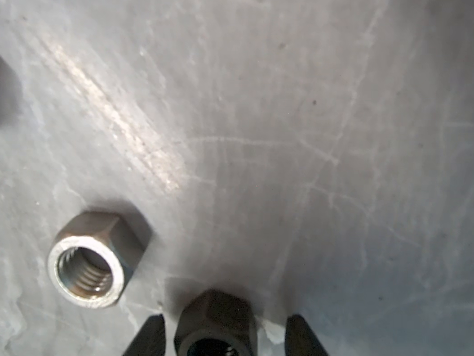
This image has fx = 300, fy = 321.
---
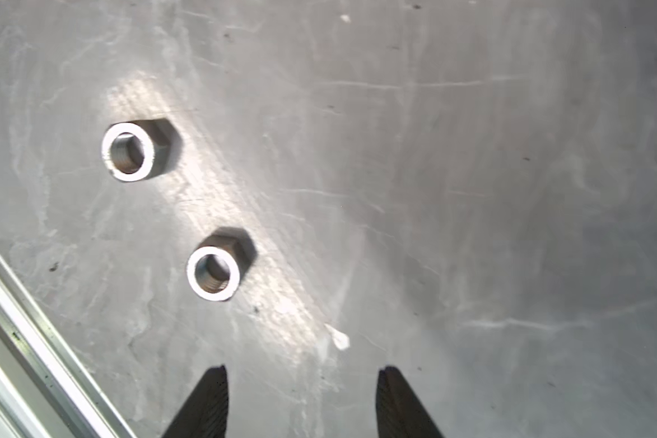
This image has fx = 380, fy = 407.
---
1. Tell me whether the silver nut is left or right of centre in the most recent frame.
left
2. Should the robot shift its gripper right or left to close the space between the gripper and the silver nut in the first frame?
left
